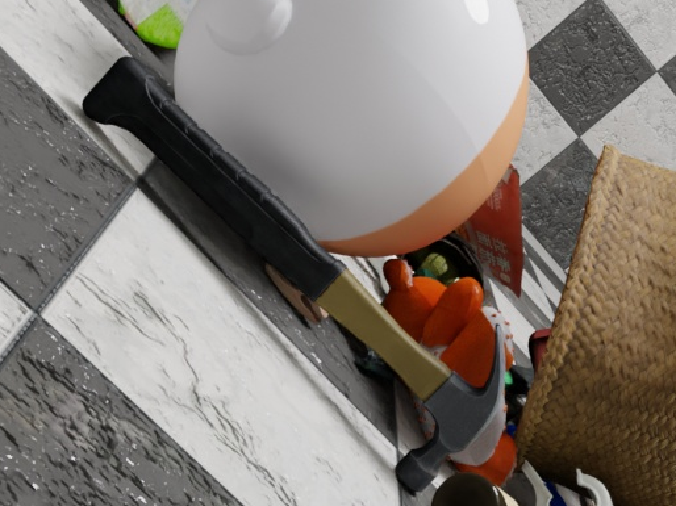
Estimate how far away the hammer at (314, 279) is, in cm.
78.2
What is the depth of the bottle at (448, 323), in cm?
107.1
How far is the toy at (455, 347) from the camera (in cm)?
94.2
